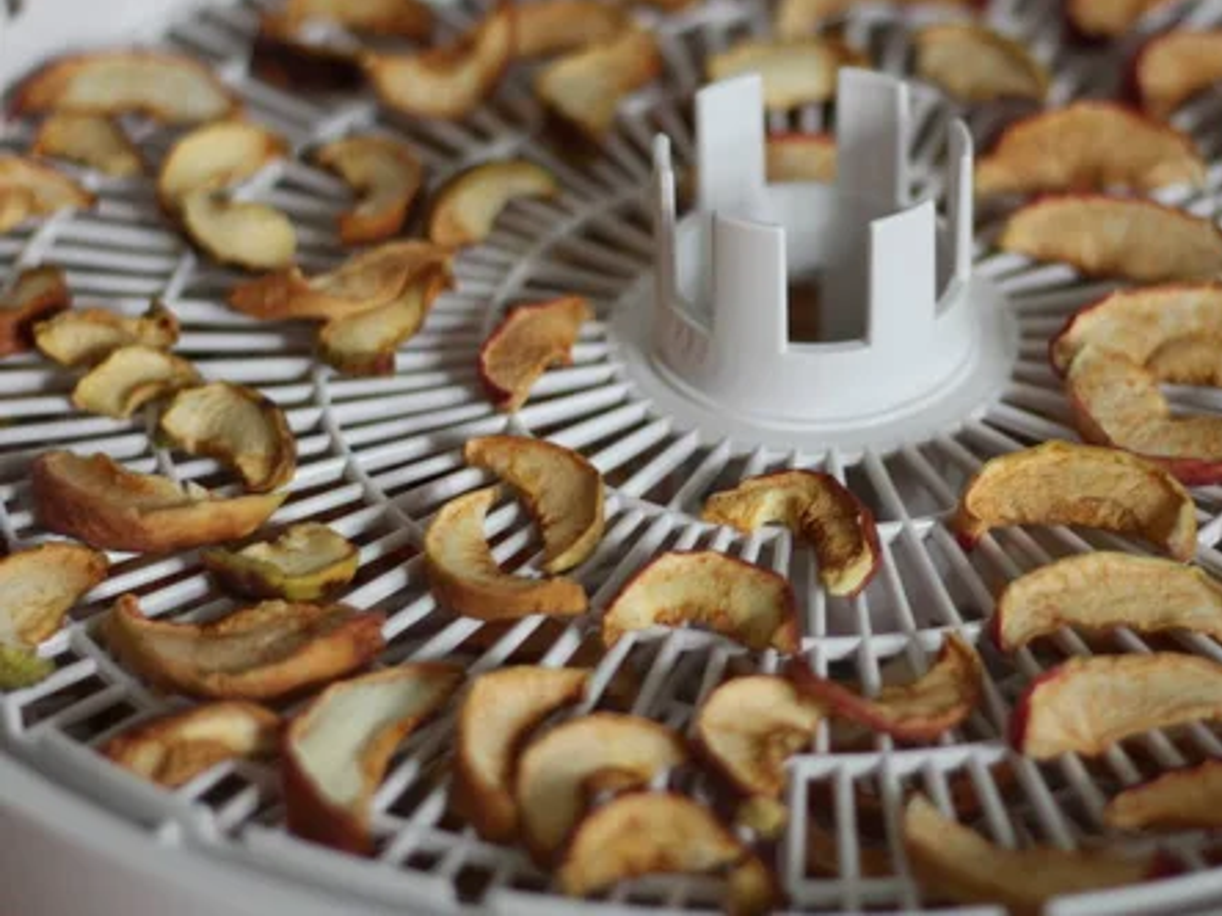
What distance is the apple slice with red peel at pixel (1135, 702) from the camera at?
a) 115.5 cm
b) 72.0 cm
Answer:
b) 72.0 cm
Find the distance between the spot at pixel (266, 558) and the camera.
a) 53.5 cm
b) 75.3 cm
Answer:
b) 75.3 cm
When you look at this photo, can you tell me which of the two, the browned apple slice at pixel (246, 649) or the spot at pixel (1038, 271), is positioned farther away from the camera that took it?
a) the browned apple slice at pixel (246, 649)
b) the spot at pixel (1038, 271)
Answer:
b) the spot at pixel (1038, 271)
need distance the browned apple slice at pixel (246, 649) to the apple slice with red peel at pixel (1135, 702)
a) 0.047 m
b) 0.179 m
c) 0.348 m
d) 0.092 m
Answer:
b) 0.179 m
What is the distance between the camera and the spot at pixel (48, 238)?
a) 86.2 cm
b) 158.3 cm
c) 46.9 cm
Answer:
a) 86.2 cm
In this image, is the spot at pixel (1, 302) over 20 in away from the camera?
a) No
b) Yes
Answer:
b) Yes
